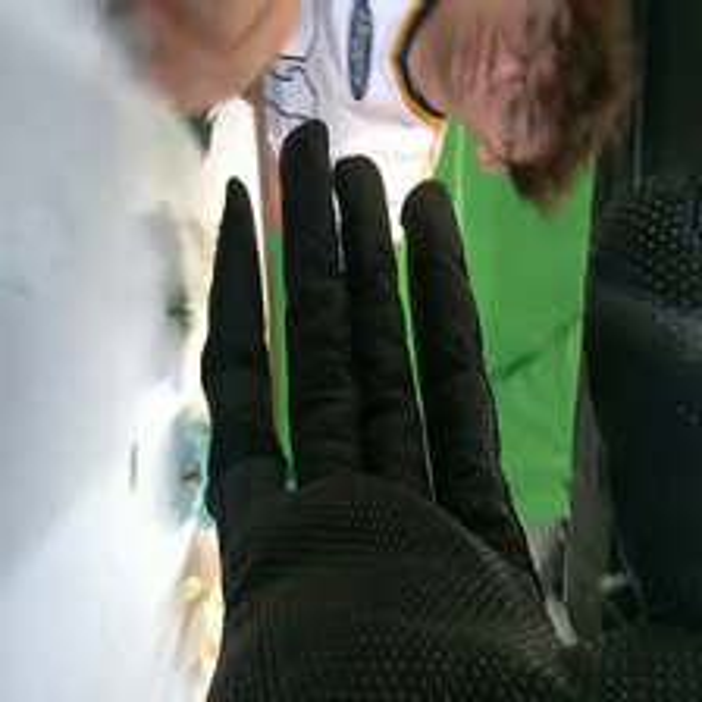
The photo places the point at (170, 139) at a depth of 23.5 cm.
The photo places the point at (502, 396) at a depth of 133.7 cm.
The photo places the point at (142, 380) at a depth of 20.1 cm.
